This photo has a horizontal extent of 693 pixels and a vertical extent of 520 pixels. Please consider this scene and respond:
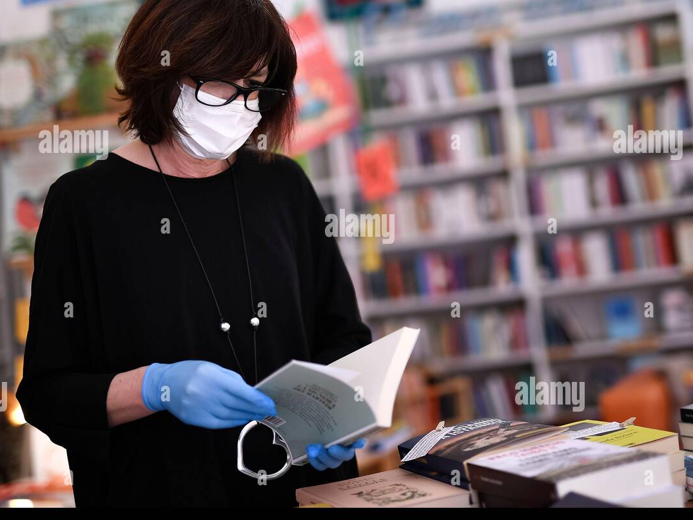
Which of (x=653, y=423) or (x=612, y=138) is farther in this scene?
(x=612, y=138)

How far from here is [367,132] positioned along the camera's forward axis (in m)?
4.98

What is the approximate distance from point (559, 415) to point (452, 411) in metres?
0.86

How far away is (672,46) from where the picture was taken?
4659mm

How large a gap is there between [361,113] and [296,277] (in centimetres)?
371

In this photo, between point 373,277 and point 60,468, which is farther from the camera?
point 373,277

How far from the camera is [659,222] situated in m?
4.88

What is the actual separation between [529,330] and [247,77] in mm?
3825

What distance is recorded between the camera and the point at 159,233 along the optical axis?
4.30 feet

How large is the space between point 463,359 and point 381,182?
1278mm

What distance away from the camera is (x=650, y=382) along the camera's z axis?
3.80m

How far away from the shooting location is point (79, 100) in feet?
11.6

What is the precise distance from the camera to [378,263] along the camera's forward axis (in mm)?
4712

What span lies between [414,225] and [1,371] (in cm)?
267

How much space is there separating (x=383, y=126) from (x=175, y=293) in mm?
3930

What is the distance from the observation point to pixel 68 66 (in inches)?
140

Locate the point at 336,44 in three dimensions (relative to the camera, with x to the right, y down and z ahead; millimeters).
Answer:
(-72, -1502, 5312)

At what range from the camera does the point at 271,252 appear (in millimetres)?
1396

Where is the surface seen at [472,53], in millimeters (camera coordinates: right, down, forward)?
(842, -1372, 5051)

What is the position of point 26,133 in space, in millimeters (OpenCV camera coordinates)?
(-1497, -589, 3583)
